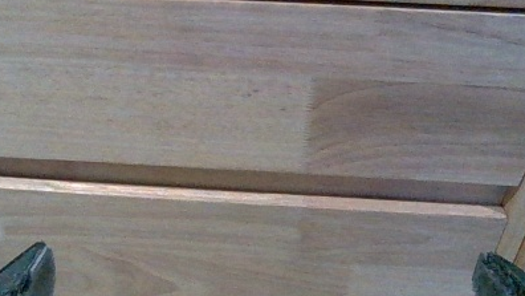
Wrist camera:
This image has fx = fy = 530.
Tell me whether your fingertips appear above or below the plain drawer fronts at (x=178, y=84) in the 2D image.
Below.
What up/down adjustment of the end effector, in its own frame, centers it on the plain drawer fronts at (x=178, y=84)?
Down 7.4 centimeters.
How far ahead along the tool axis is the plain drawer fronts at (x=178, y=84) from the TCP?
~27.2 centimeters.
